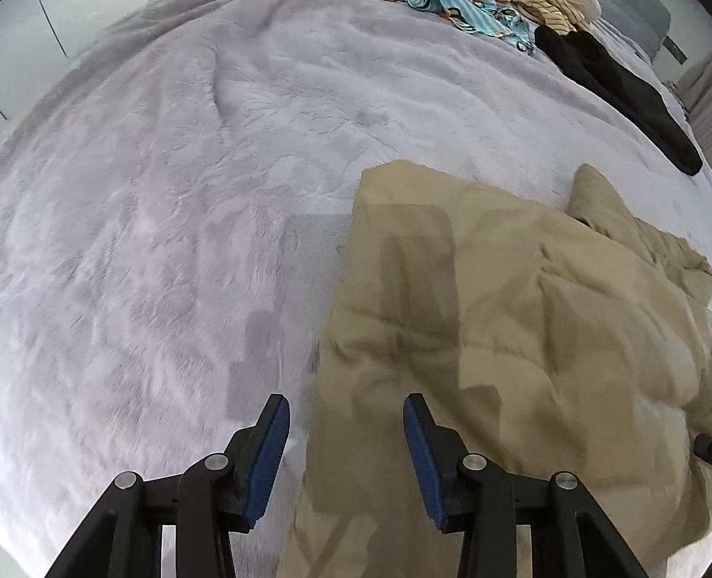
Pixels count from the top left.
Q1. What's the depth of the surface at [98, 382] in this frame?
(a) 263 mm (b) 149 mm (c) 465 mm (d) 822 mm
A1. b

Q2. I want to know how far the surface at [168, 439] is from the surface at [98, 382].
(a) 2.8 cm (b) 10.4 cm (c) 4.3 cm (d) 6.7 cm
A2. d

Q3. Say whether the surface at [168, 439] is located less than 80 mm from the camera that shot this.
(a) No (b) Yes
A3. a

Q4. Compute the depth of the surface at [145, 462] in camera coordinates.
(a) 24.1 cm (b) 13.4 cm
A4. b

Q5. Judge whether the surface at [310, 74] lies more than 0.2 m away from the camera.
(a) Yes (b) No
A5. a

